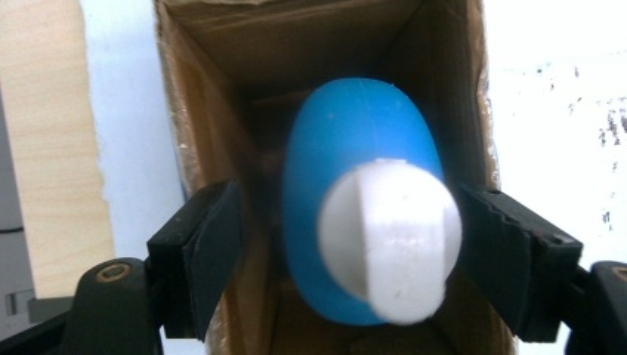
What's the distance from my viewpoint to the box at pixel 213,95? 13.9 centimeters.
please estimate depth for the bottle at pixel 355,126 7.8 centimeters.
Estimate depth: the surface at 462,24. 10.3 centimeters.
